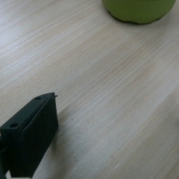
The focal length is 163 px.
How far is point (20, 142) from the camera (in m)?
0.06
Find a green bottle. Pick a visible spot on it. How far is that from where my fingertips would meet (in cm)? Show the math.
Where the fingertips would meet: at (122, 100), depth ≈ 11.4 cm
Green bottle: at (138, 8), depth ≈ 13.0 cm
Ahead = object depth - fingertip depth = 13.0 - 11.4 = 1.6 cm
Right of the fingertips ≈ 1.5 cm
Down from the fingertips ≈ -7.3 cm
Straight-line distance = √(ahead² + right² + down²) = √(1.6² + 1.5² + (-7.3)²) = 7.6 cm
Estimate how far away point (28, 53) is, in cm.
13.2
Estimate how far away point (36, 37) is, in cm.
14.1
